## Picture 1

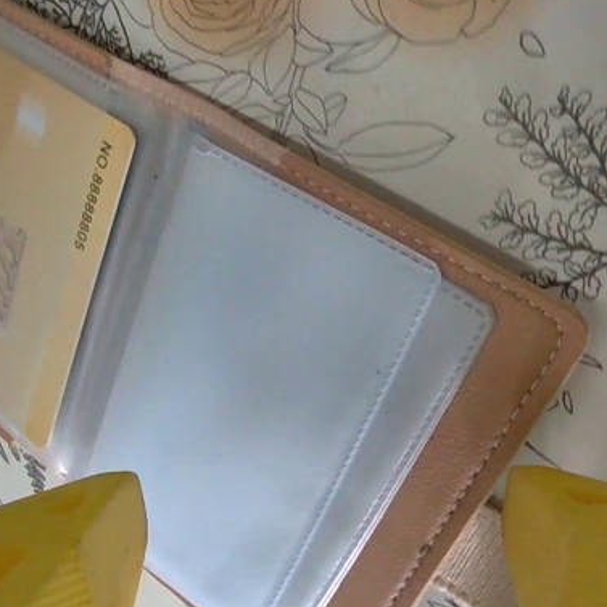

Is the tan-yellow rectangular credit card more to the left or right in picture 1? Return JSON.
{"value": "left"}
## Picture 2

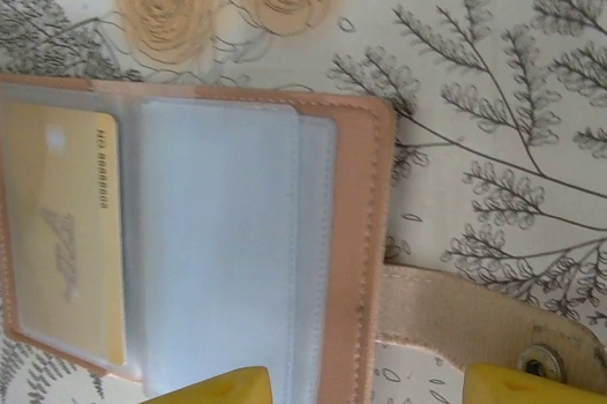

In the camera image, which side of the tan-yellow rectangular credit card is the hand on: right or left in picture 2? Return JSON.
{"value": "right"}
